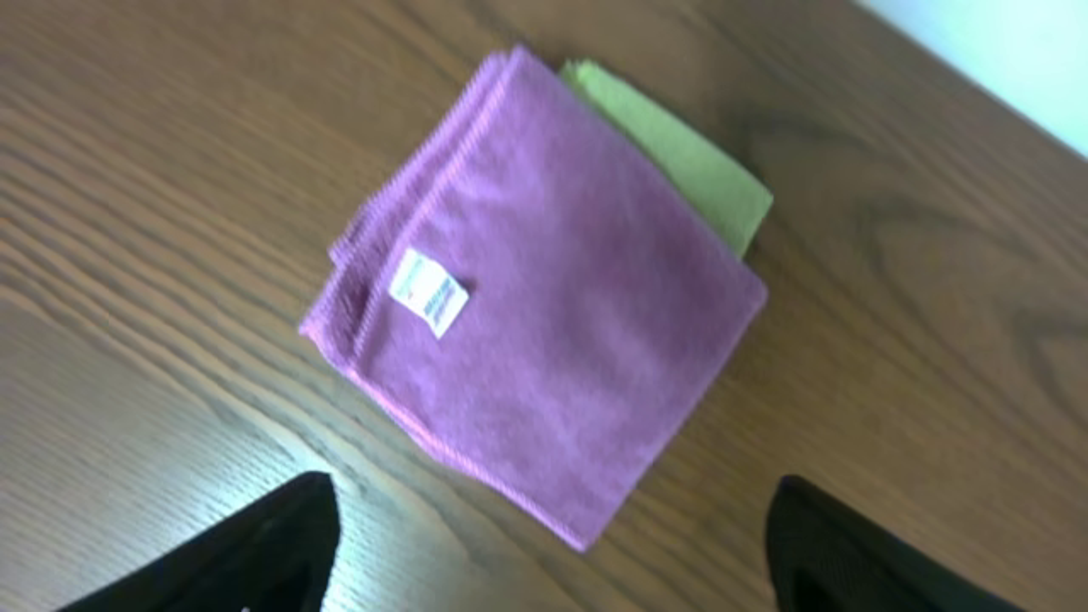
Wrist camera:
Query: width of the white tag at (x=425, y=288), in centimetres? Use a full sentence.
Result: Width-wise, the white tag at (x=425, y=288) comes in at 2.1 cm.
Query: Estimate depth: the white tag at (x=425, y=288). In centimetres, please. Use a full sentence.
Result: The distance from the camera to the white tag at (x=425, y=288) comes out to 22.1 cm.
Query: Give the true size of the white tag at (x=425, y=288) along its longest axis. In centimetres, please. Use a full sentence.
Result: Judging from the image, the white tag at (x=425, y=288) is about 3.0 cm long.
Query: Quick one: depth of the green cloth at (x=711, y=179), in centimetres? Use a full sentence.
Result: The green cloth at (x=711, y=179) appears at a camera distance of 25.8 cm.
